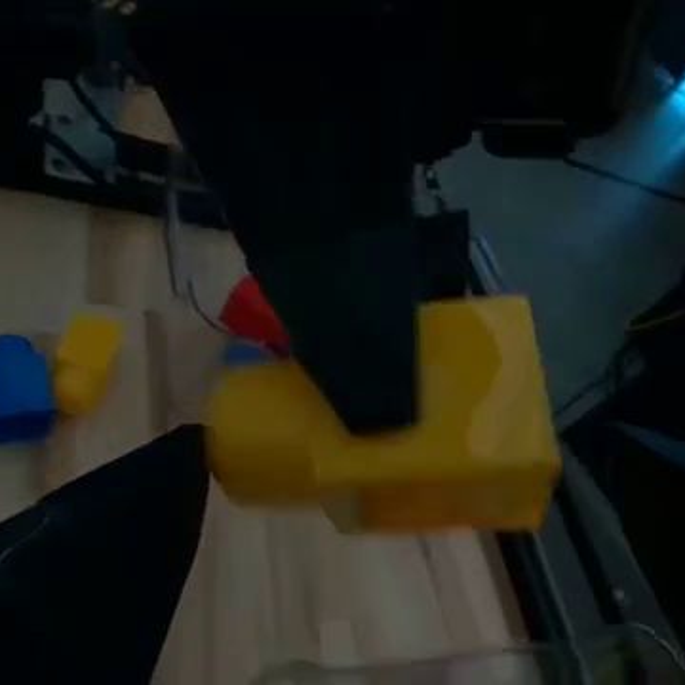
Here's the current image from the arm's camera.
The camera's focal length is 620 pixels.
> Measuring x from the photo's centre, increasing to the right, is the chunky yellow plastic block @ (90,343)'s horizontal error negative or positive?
Negative.
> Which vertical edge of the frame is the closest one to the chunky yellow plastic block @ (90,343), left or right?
Left.
